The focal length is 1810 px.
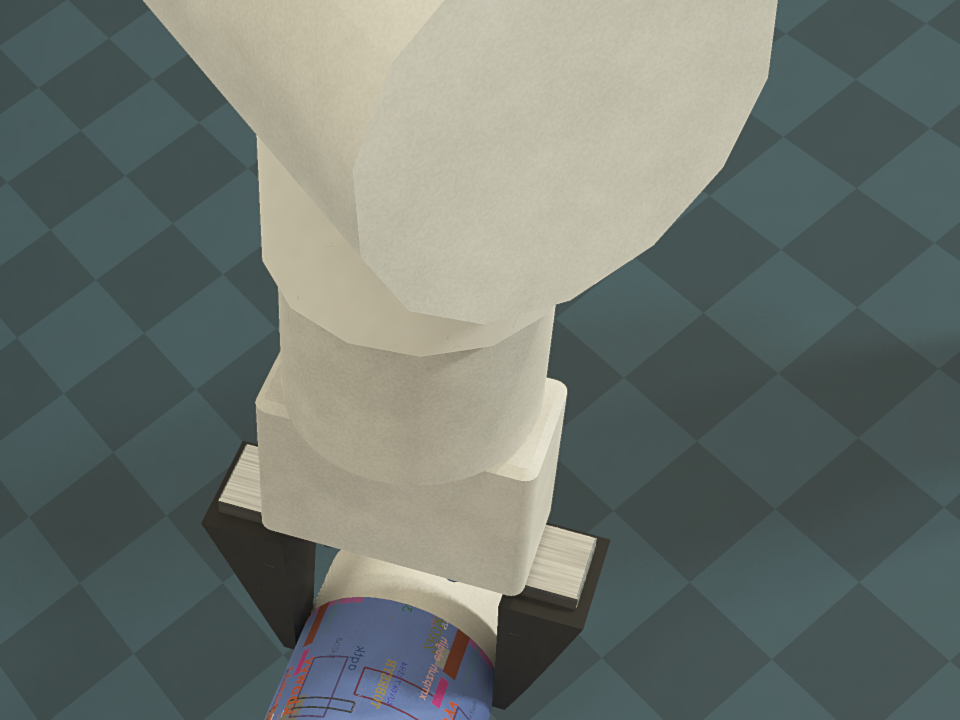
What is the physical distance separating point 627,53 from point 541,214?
0.035m

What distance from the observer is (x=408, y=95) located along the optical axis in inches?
11.75

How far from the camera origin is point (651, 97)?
333 mm

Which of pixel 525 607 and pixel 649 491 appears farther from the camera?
pixel 649 491

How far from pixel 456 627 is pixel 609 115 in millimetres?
221

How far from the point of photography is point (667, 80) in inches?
13.10

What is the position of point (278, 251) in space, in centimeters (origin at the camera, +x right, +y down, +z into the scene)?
(-4.3, -2.3, 38.5)

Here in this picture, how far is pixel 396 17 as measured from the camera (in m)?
0.294

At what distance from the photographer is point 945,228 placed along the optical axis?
885 millimetres

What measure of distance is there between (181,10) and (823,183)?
0.614 metres

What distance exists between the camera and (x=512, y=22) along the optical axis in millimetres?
301

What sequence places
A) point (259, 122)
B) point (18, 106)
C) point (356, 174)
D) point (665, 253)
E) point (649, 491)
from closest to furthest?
point (356, 174), point (259, 122), point (649, 491), point (665, 253), point (18, 106)

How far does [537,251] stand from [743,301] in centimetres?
55.5

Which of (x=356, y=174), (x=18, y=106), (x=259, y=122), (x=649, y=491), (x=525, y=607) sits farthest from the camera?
(x=18, y=106)

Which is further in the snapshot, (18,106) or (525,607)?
(18,106)

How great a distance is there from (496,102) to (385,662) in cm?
22.9

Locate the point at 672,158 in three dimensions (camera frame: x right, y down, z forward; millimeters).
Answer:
(37, -39, 349)

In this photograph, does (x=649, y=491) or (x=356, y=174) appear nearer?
(x=356, y=174)

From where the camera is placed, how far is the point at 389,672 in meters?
0.497

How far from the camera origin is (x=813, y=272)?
0.887 meters

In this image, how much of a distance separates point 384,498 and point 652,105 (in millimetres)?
153

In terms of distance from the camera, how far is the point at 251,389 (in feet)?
3.021

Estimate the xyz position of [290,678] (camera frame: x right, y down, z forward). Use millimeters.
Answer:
(-53, 89, 508)
